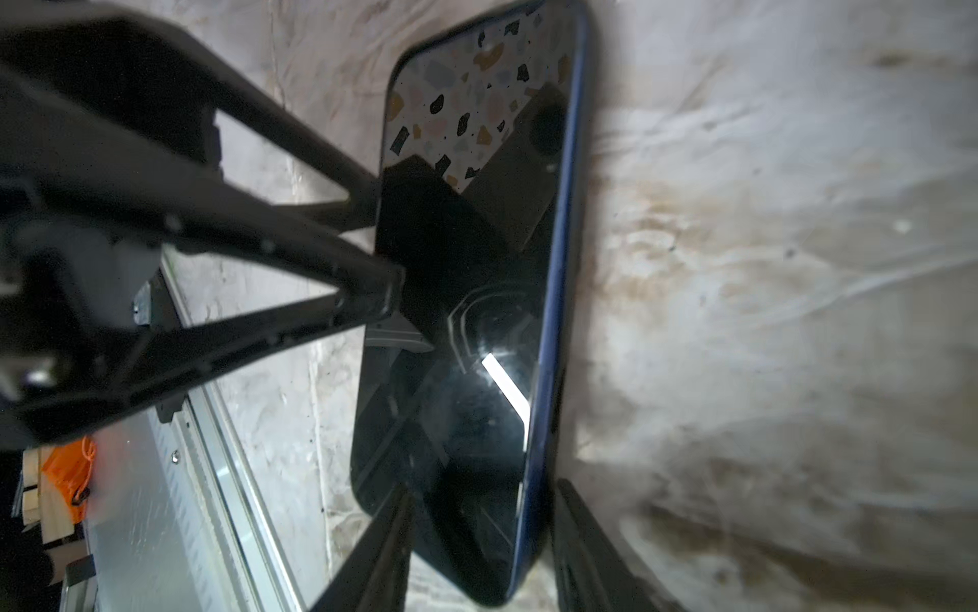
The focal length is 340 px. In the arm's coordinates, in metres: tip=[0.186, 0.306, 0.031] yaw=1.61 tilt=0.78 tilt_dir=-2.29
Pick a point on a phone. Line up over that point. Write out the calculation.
Phone: pixel (487, 118)
Spot straight below the gripper: (478, 499)
Gap right in the picture ≈ 0.004 m
Gap up in the picture ≈ 0.098 m
Picture right, in the arm's axes = (cos(yaw), sin(yaw)) = (cos(1.61), sin(1.61)) = (-0.039, 0.999)
Picture up, in the arm's axes = (-sin(yaw), cos(yaw)) = (-0.999, -0.039)
Move = gap right * picture right + gap up * picture up = 0.004 * (-0.039, 0.999) + 0.098 * (-0.999, -0.039) = (-0.098, 0.000) m
Target = tip + move = (0.186, 0.306) + (-0.098, 0.000) = (0.088, 0.306) m
Distance to move = sqrt((-0.098)^2 + 0.000^2) = 0.098 m
Lined up already (within 0.02 m)? 0.098 >= 0.02, so no
